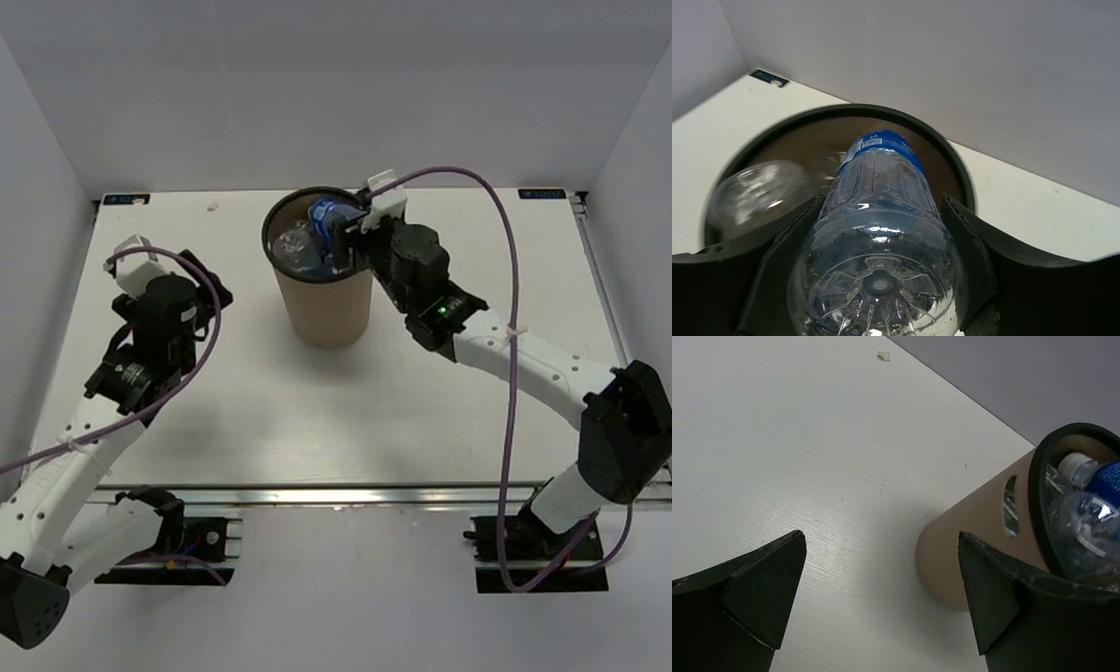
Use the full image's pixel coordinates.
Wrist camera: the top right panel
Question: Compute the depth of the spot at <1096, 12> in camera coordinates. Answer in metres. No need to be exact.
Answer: Around 0.34 metres.

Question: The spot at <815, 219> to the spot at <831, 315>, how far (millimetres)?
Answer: Around 42 millimetres.

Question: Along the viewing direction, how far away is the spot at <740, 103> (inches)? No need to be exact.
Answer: 25 inches.

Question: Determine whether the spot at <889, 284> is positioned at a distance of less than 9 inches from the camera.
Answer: Yep

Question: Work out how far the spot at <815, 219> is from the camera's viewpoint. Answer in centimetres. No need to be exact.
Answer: Roughly 12 centimetres.

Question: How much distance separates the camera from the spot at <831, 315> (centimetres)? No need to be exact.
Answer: It's about 10 centimetres away.

